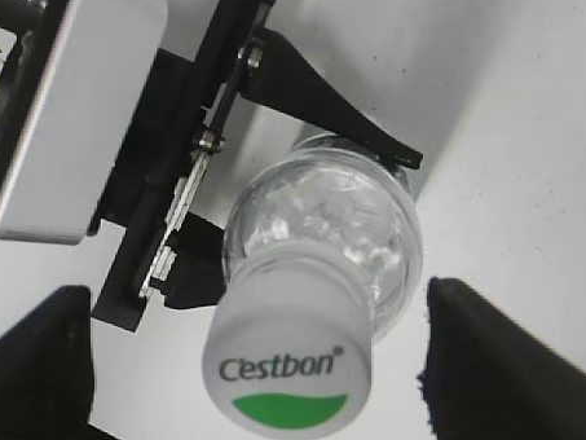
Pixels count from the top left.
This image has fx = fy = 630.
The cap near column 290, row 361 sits 4.5 in from the camera.
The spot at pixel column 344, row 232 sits 6.8 in from the camera.
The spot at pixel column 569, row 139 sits 10.6 in from the camera.
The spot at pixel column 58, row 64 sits 5.6 in from the camera.
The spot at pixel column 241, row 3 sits 8.6 in from the camera.
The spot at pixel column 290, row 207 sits 6.9 in from the camera.
